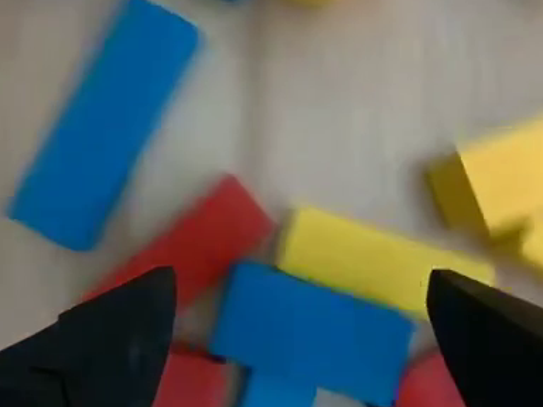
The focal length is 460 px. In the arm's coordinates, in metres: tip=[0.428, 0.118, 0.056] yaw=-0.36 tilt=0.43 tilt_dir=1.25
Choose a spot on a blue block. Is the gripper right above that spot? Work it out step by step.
Blue block: pixel (314, 332)
Spot straight below the gripper: (298, 270)
Error right in the image ~ 0.005 m
Error up in the image ~ -0.019 m
Image right, in the arm's axes = (cos(yaw), sin(yaw)) = (cos(-0.36), sin(-0.36)) = (0.936, -0.352)
Image up, in the arm's axes = (-sin(yaw), cos(yaw)) = (0.352, 0.936)
Move = error right * image right + error up * image up = 0.005 * (0.936, -0.352) + (-0.019) * (0.352, 0.936) = (-0.002, -0.020) m
Goal = tip + move = (0.428, 0.118) + (-0.002, -0.020) = (0.426, 0.098) m
Length of the move = sqrt((-0.002)**2 + (-0.020)**2) = 0.02010 m
Lined up (within 0.02 m)? 0.02010 >= 0.02, so no
